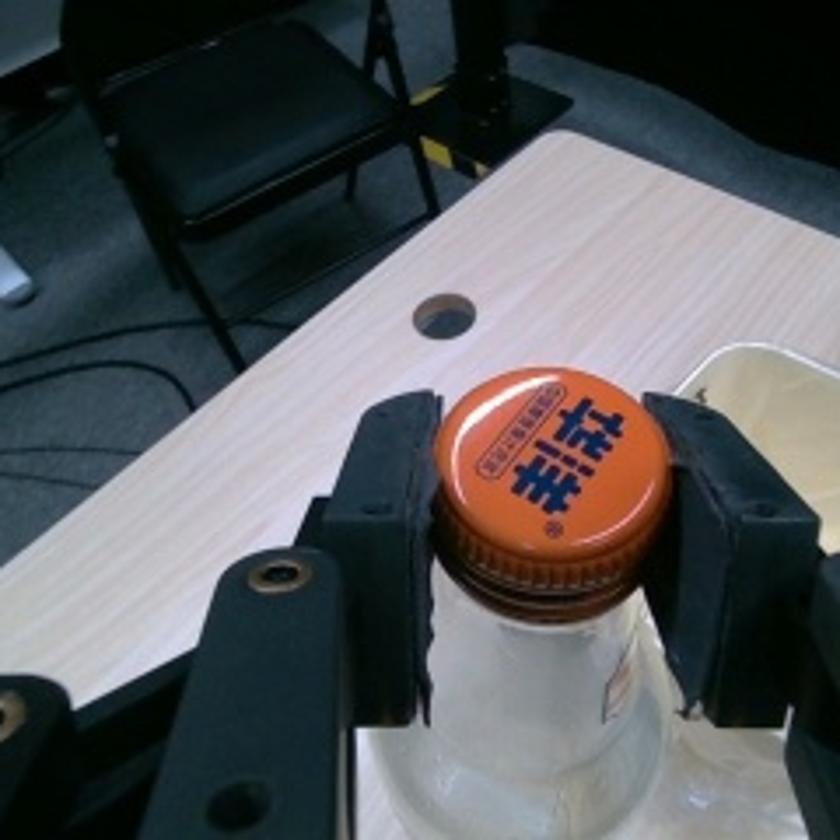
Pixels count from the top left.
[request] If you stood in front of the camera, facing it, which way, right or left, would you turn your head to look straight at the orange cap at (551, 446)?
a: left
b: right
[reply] a
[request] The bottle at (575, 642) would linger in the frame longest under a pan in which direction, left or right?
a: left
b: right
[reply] b
